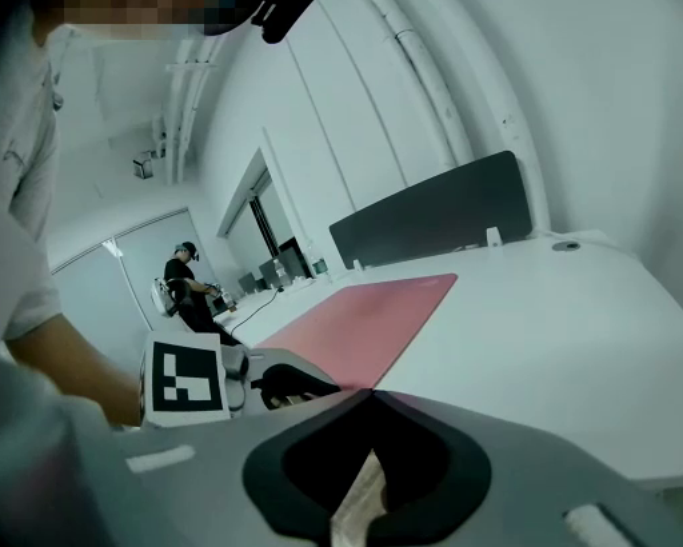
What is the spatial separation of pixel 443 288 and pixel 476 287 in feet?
0.236

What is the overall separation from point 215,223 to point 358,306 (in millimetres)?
3085

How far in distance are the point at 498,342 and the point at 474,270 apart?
27.0cm

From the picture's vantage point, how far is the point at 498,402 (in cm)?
12.0

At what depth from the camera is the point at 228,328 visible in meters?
1.020

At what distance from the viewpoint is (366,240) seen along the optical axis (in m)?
0.850

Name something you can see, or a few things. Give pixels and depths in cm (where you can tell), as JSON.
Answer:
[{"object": "person", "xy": [194, 295]}, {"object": "mat", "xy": [375, 311], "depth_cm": 43.4}]

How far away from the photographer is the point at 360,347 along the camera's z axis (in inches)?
12.54

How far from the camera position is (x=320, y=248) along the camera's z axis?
1.266 meters

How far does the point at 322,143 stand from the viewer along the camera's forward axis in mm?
950

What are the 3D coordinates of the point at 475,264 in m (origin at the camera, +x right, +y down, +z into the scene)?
(0.325, -0.027, 0.427)

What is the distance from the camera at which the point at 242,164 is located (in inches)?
62.47

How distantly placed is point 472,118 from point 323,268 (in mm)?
826

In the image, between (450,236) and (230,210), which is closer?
(450,236)

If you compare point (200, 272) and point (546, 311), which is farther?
point (200, 272)

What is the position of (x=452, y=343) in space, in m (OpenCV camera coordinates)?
(0.141, 0.089, 0.223)

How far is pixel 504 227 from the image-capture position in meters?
0.450

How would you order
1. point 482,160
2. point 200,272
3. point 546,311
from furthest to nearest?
point 200,272 > point 482,160 > point 546,311
